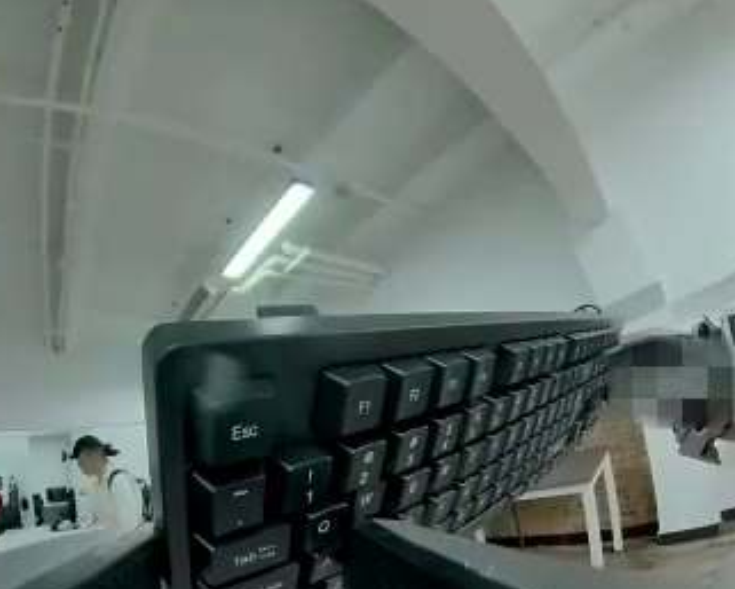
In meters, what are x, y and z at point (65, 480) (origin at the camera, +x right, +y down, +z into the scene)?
(-5.039, 3.147, 3.941)

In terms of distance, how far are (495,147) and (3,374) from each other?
7.318 metres

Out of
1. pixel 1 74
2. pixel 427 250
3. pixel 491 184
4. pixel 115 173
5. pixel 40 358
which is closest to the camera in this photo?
pixel 1 74

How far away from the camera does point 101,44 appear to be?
1.427m

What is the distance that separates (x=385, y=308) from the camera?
12.858ft

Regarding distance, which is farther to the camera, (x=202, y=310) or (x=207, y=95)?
(x=202, y=310)

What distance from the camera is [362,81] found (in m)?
2.414

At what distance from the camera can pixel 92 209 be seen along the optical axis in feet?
7.804

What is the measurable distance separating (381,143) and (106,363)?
5.545 m

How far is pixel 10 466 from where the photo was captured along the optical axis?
11.170 feet

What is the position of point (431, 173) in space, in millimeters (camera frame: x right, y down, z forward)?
(615, -1121, 3331)

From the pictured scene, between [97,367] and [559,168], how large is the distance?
6552mm

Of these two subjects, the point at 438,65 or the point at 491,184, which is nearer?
the point at 438,65

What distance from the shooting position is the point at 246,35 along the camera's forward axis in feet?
5.994

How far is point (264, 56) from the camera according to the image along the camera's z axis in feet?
6.535

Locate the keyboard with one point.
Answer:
[401,427]

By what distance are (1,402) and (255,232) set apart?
527.5cm

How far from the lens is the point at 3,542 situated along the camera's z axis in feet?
2.933
